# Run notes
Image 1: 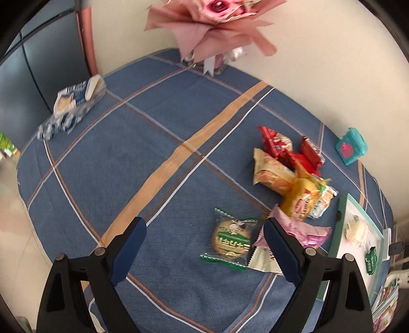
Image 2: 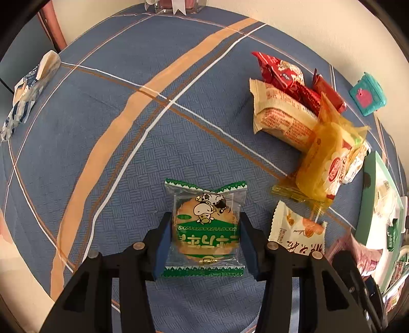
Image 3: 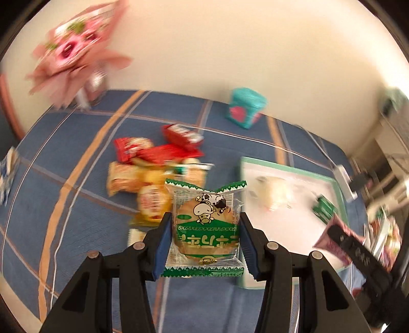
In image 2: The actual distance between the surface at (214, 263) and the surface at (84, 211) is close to 0.13 metres.
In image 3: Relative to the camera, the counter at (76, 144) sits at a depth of 0.28 metres.
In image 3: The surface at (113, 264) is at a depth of 0.06 metres.
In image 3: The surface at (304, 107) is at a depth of 0.41 metres.
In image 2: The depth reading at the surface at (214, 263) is 0.10 metres.
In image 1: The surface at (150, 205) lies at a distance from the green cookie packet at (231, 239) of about 0.12 metres.
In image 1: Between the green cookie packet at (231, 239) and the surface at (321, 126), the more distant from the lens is the surface at (321, 126).
